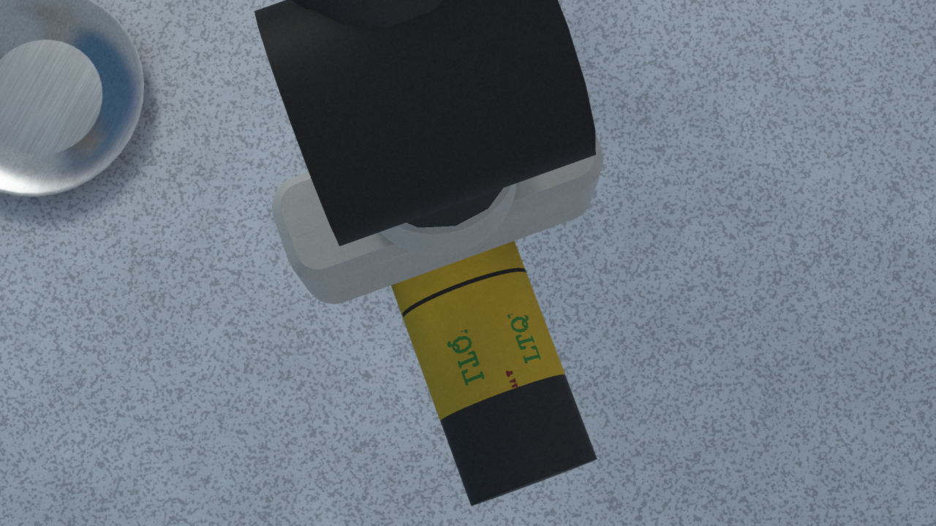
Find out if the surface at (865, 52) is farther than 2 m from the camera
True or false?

false

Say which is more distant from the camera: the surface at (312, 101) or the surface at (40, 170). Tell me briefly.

The surface at (40, 170).

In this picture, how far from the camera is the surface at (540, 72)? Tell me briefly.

Roughly 0.384 m.

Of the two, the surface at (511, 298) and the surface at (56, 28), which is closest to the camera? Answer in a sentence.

That's the surface at (511, 298).

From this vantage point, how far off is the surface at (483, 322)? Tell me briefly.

Close to 0.613 m.

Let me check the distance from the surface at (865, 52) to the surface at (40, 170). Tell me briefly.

Looks like 0.595 m.

